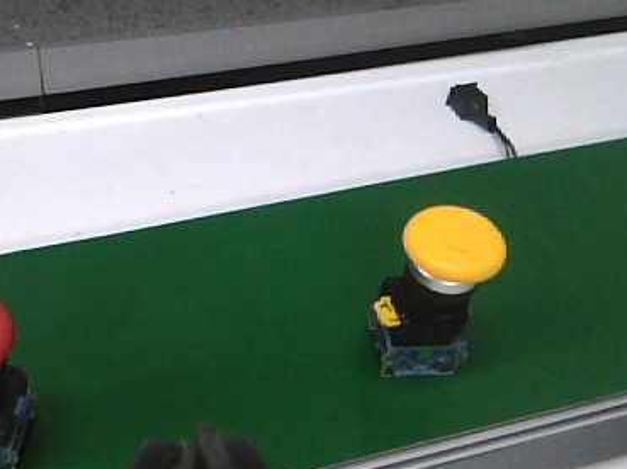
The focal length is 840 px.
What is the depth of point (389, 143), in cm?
57.3
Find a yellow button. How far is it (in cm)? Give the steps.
Pixel: (451, 242)
Opposite edges: (403, 233), (504, 254)
Size in the image = √((504 − 403)² + (254 − 233)²) = 103 px
True size ≈ 3.8 cm
Depth = focal length × true size / size in the image = 840 × 3.8 / 103 = 31.0 cm
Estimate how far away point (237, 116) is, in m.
0.58
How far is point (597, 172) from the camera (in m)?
0.46
